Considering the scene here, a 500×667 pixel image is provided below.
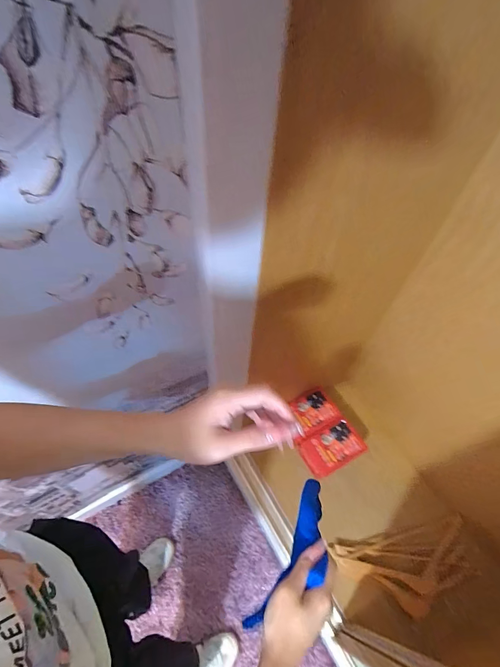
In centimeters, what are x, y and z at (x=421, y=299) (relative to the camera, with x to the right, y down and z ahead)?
(47.5, -8.5, 94.7)

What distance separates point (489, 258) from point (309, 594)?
750mm

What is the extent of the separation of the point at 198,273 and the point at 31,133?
0.871 ft

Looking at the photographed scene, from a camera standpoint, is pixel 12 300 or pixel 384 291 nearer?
pixel 12 300

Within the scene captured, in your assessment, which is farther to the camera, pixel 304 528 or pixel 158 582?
pixel 158 582

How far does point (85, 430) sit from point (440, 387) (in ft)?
3.44

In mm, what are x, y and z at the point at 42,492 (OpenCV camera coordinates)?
(-535, 417, 815)

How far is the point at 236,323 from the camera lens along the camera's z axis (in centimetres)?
62.9

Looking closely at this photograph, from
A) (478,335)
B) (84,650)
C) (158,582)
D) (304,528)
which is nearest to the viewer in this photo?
(84,650)

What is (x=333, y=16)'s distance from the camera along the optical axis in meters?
0.34

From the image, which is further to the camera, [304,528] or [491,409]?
[491,409]

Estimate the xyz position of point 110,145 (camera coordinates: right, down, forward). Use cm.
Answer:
(-14.6, -19.2, 36.2)

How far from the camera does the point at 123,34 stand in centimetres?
30.1

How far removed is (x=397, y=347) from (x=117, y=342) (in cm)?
87.5

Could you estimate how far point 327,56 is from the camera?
36.8 cm

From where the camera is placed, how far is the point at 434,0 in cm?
39.6

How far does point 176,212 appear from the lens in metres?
0.45

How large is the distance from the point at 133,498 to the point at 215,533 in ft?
1.04

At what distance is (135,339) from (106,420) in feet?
0.99

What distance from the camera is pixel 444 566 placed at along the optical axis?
0.96 metres

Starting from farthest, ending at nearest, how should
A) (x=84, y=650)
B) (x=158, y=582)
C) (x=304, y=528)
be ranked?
(x=158, y=582) > (x=304, y=528) > (x=84, y=650)

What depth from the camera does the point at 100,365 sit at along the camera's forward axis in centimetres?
59.4

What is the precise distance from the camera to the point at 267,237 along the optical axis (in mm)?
514
